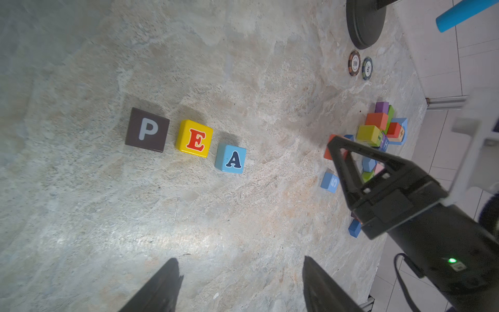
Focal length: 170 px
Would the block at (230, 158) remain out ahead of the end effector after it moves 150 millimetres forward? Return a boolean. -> False
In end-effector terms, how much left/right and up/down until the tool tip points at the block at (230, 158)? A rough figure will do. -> The alignment correction needed for the block at (230, 158) in the tool frame is 13 millimetres to the left and 5 millimetres up.
